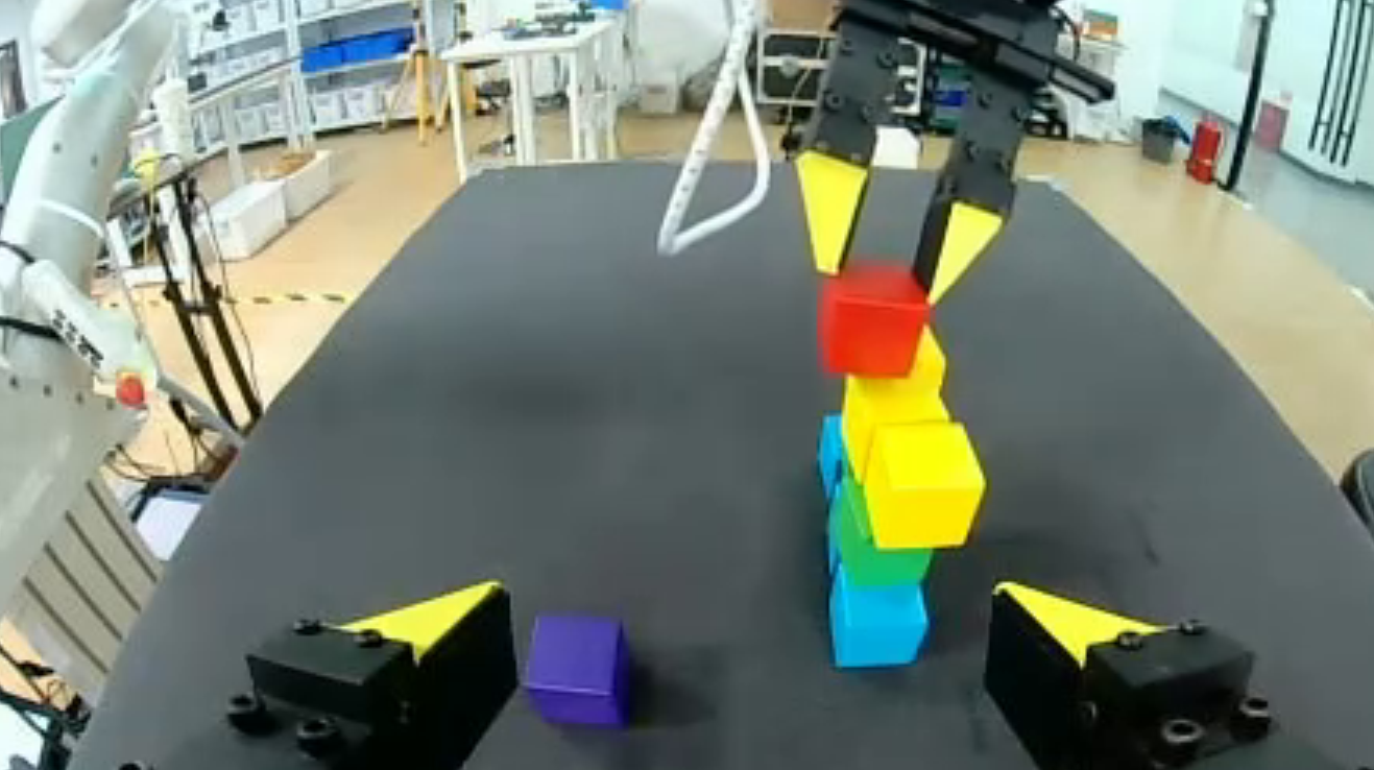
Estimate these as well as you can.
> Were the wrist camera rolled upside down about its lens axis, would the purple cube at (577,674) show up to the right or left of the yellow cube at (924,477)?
Right
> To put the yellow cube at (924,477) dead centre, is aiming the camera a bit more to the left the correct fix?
No
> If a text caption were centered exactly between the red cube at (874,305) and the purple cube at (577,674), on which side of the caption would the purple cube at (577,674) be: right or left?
Left
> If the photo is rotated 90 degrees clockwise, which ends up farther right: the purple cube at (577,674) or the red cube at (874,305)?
The red cube
